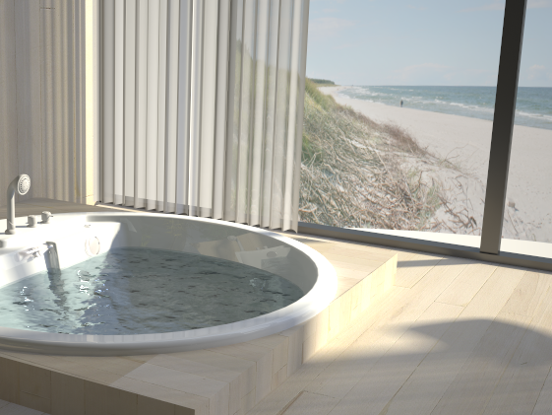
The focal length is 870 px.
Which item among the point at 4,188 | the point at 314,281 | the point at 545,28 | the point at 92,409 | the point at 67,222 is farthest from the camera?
the point at 545,28

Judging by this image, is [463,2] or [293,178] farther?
[463,2]

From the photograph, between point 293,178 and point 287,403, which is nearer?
point 287,403

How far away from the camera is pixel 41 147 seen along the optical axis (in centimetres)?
421

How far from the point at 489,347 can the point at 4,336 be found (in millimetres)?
1548

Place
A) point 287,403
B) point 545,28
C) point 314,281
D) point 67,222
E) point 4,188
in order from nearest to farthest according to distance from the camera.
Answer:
point 287,403 → point 314,281 → point 67,222 → point 4,188 → point 545,28

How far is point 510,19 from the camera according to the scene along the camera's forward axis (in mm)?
3712

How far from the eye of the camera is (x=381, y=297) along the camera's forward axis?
3.36 m

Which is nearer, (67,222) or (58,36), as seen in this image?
(67,222)

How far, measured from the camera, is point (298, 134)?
4.10m

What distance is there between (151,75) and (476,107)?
10173 mm

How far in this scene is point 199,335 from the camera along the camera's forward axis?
95.4 inches

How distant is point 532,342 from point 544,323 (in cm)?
21

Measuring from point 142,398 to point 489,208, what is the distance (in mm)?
2224

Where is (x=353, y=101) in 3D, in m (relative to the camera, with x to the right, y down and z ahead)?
(1.20, -1.66, 13.83)

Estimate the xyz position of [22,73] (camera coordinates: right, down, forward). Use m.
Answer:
(-1.19, -0.63, 4.01)

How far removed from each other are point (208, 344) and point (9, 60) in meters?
2.11

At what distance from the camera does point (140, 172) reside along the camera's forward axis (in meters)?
4.47

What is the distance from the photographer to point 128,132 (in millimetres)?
4454

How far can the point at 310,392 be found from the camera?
2.47 m

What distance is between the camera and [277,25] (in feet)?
13.3

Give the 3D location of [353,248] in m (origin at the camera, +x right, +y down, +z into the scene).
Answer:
(0.31, 0.17, 3.54)

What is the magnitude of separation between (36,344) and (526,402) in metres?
1.37
